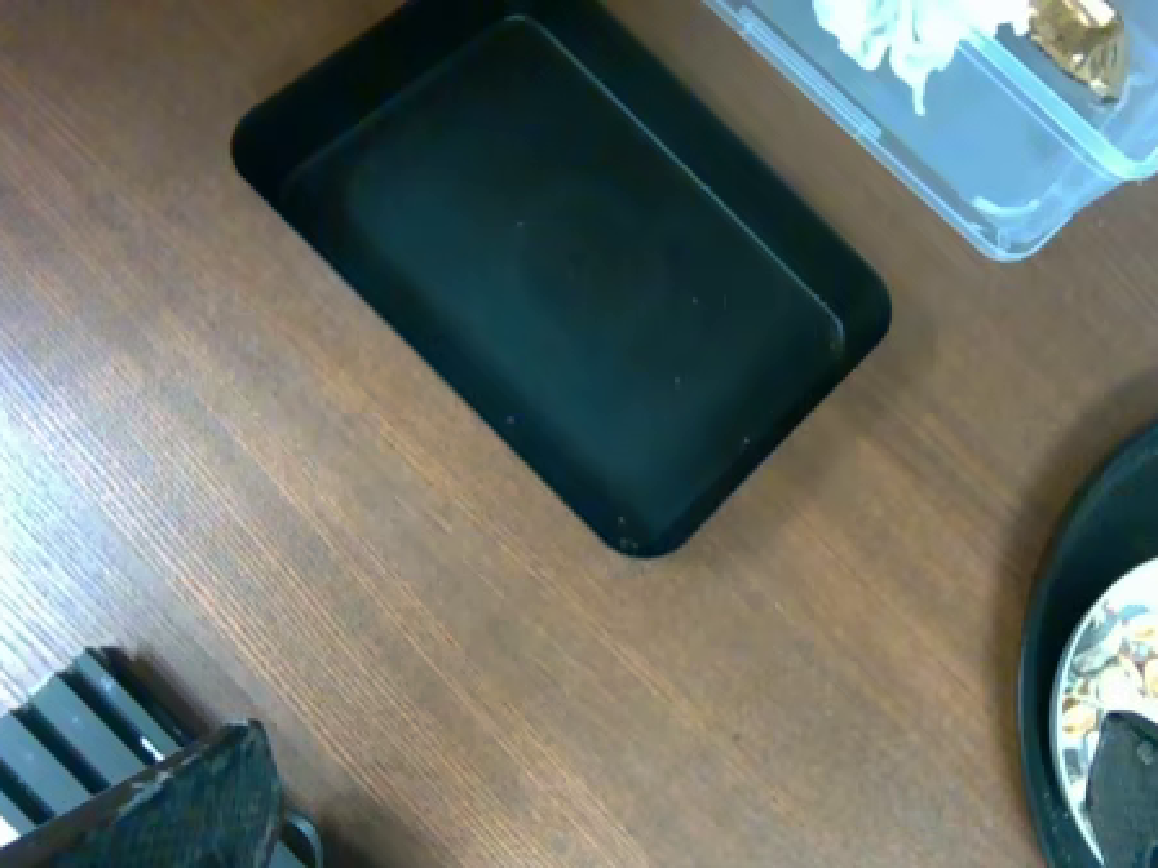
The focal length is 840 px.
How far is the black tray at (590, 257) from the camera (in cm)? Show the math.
Real size ≈ 19.0 cm
Edge pixels: (431, 363), (694, 100)
Size in the image = √((694 − 431)² + (363 − 100)²) = 372 px
Depth = focal length × real size / size in the image = 840 × 19.0 / 372 = 42.9 cm
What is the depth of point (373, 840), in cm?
35.3
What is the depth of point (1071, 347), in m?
0.465
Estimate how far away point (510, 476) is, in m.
0.393
